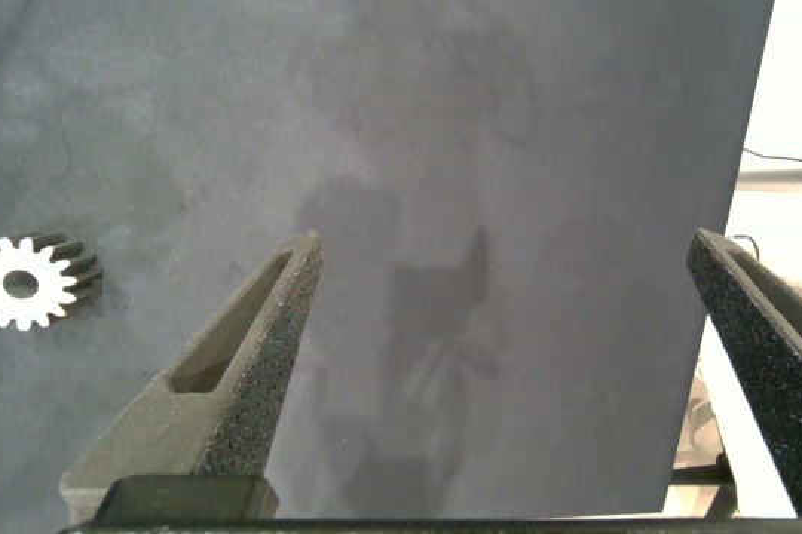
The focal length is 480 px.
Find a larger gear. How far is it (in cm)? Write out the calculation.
Pixel: (36, 275)
Edges: (40, 235), (40, 325)
Apparent size = 325 - 235 = 90 px
True size: about 4.9 cm
Distance from the camera = focal length * true size / apparent size = 480 * 4.9 / 90 = 26.1 cm
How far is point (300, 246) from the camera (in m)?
0.12
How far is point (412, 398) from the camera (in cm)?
35.2
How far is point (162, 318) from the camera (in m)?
0.30
